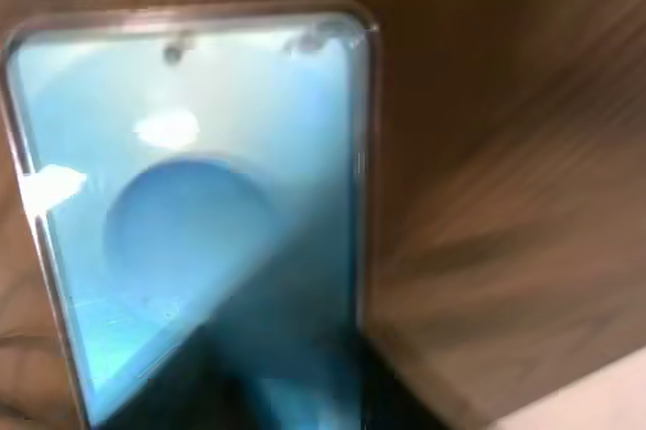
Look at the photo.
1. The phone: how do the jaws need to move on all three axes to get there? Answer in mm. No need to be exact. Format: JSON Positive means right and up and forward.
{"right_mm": -16, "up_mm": 20, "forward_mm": -3}
